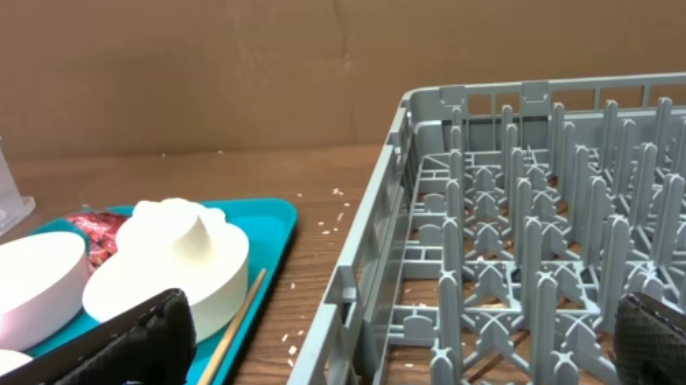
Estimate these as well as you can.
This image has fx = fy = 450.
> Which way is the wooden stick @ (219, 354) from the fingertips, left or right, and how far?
13 cm left
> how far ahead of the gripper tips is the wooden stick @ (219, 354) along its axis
16 cm
